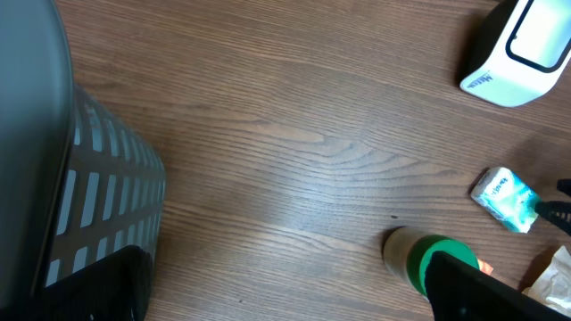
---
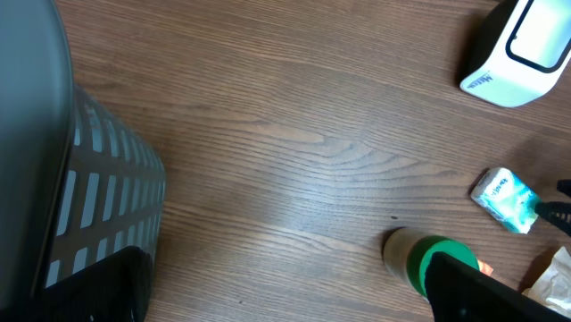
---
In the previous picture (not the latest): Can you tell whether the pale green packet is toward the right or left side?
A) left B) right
B)
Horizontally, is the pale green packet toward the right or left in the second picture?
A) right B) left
A)
